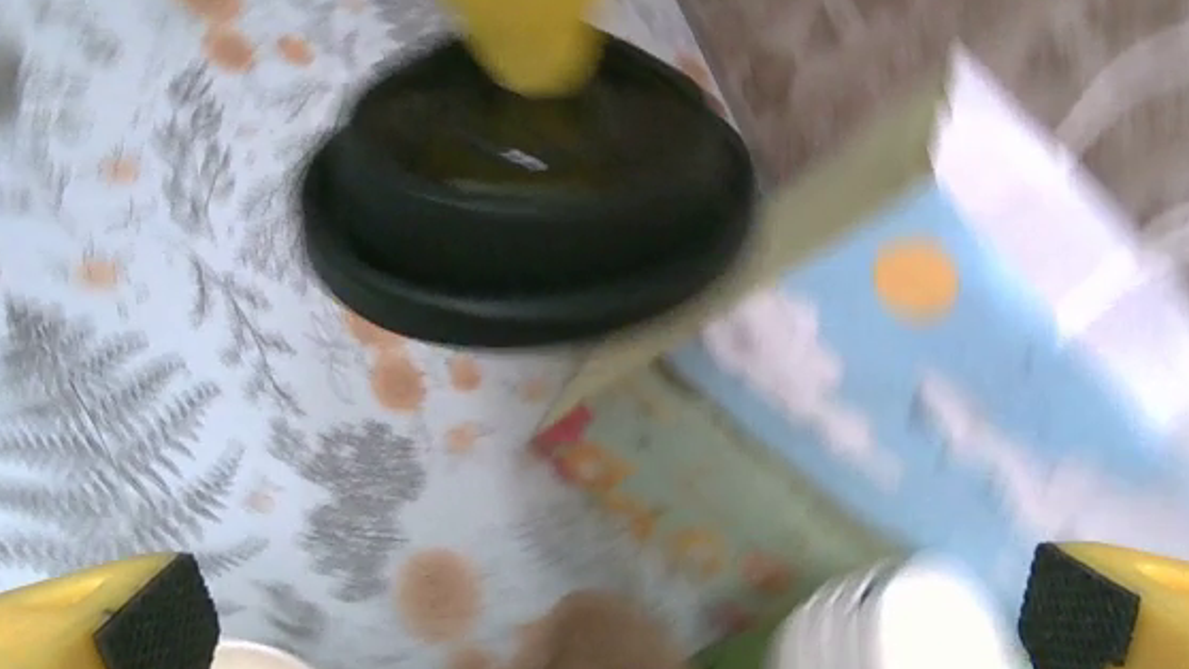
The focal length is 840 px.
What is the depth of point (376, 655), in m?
0.361
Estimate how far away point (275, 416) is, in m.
0.387
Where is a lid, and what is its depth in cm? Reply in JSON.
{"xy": [480, 216], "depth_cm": 12.6}
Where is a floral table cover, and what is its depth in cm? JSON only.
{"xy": [148, 382], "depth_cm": 36.3}
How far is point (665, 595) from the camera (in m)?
0.460
